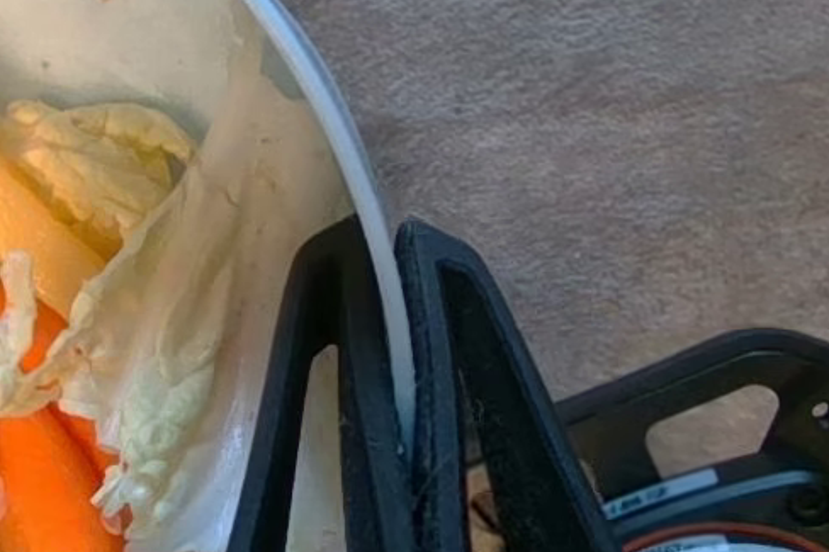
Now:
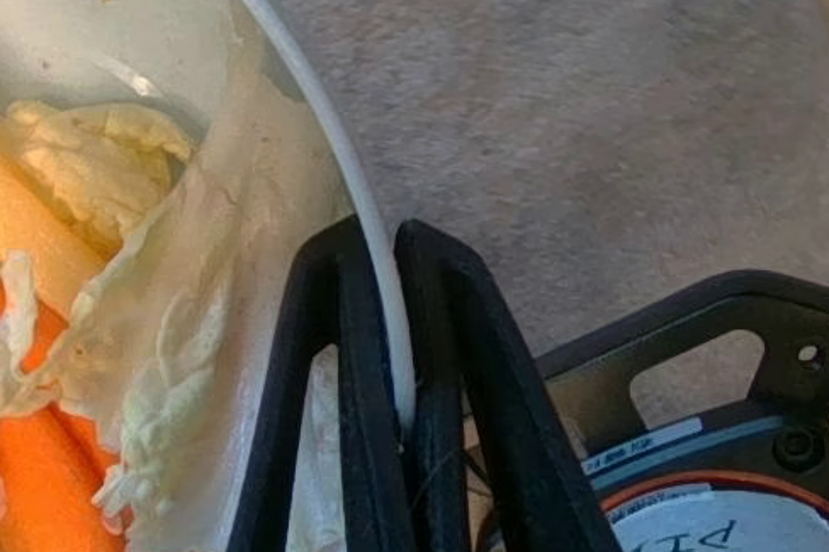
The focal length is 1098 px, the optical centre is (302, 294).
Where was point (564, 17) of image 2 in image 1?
out of view
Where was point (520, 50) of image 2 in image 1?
[782, 327]
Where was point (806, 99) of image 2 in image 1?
out of view
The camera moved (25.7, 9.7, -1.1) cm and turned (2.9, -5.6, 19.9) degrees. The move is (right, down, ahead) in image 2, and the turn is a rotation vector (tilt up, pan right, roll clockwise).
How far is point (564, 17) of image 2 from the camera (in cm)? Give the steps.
Same point in image 1: out of view, so can't triangulate
Depth by eye ~ 73.9 cm
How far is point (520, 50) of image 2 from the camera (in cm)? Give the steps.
Same point in image 1: (782, 327)
Lens distortion: small
Without the rotation = (782, 327) rotated by (-2.9, 5.6, -19.9) degrees = (904, 192)
Parallax in x = 904 - 520 = 384 px
Pixels from centre = 904 - 302 = 602 px
Depth = (focal length * move right - pixels from centre * move ahead) / parallax = (1098 * 25.7 - 602 * (-1.1)) / 384 = (28218.6 - (-662.2)) / 384 = 28880.8 / 384 = 75.2 cm
